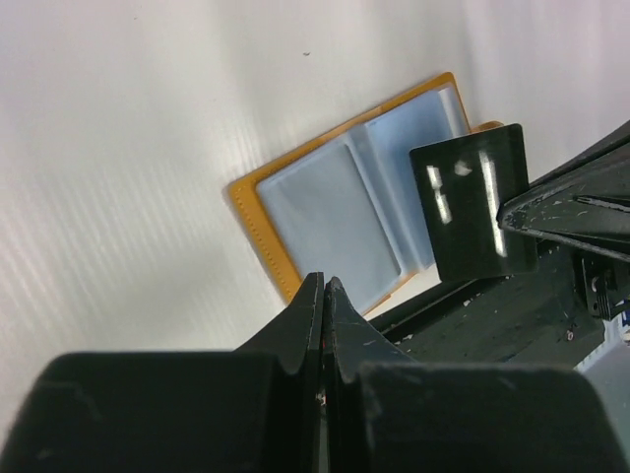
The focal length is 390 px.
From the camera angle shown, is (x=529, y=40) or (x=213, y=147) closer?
(x=213, y=147)

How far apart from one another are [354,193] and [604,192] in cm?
12.0

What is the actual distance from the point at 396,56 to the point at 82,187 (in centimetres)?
18.2

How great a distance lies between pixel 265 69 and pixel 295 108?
24 mm

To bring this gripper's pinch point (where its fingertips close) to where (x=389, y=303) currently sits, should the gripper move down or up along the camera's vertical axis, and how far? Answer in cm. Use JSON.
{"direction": "down", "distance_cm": 2.2}

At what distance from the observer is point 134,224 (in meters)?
0.170

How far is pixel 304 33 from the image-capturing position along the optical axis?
0.199 m

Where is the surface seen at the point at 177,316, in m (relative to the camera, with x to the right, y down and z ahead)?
(-0.068, 0.038, 0.183)

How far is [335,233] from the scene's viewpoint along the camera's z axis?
0.715ft

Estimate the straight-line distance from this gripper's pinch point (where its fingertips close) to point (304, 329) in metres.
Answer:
0.058

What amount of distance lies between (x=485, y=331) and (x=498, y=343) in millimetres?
18

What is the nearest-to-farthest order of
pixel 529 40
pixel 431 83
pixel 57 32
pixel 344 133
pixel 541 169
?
pixel 57 32 < pixel 344 133 < pixel 431 83 < pixel 529 40 < pixel 541 169

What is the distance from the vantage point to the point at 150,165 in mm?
171

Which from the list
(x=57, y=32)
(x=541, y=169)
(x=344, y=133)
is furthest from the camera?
(x=541, y=169)

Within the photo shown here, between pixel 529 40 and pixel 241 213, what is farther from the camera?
pixel 529 40

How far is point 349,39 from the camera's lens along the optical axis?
0.212 meters

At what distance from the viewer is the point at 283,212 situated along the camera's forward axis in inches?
7.97

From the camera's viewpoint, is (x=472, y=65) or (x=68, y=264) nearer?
(x=68, y=264)

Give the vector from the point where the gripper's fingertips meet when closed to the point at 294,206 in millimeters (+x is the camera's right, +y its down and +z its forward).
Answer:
(-14, -35, 56)

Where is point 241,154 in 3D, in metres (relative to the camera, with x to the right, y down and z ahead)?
(-0.039, -0.041, 0.190)

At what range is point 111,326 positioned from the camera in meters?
0.170

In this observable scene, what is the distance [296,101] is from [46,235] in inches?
5.11

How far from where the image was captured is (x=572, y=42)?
30.5cm

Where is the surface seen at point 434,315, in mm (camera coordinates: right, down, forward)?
(78, 54, 262)

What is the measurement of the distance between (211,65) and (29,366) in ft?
0.498

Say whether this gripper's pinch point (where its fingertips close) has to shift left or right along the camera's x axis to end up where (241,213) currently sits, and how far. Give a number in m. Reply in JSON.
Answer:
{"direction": "left", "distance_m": 0.040}

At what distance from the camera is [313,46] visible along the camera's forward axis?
0.202 m
